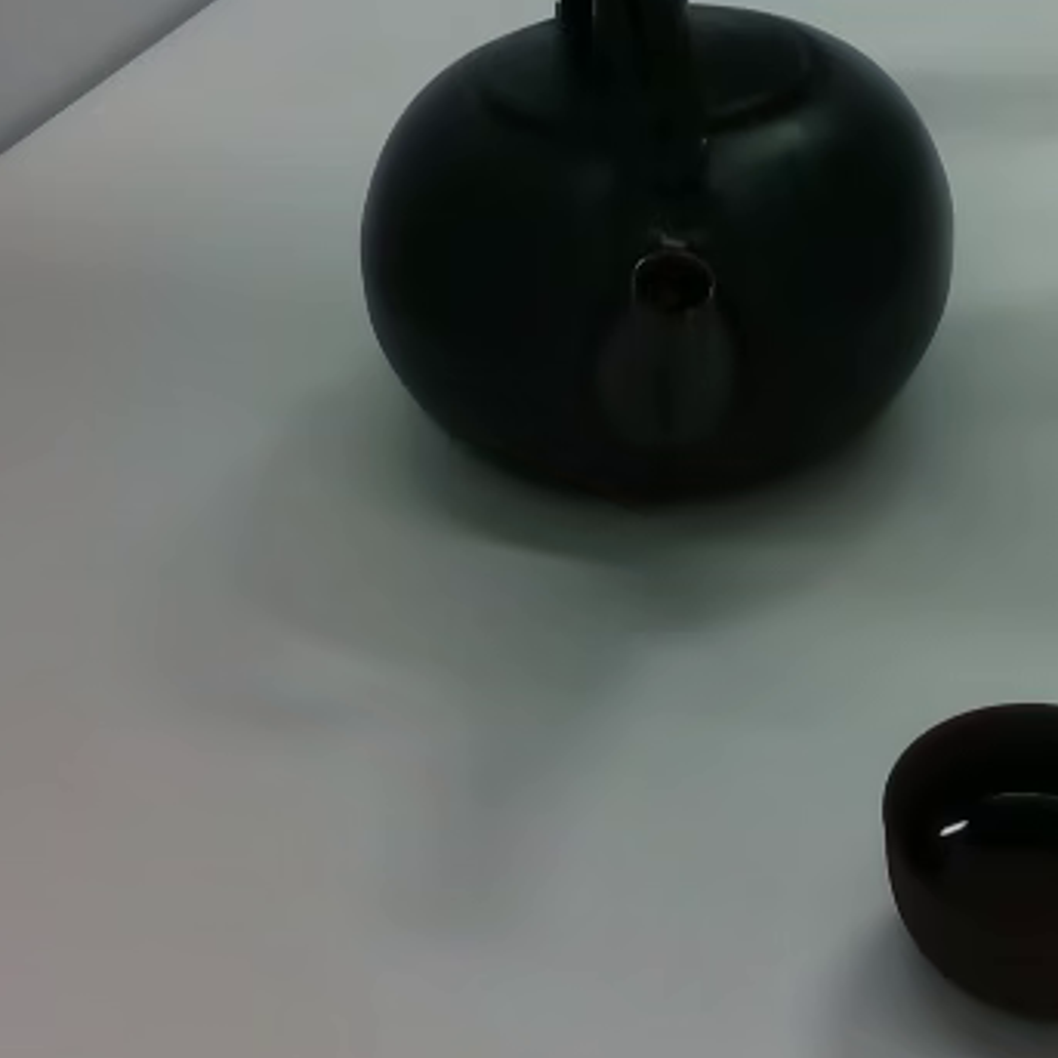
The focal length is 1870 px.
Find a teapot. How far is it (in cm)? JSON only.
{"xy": [652, 282], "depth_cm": 36.2}
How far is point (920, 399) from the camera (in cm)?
45.1
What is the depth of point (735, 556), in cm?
40.1
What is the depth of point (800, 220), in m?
0.38
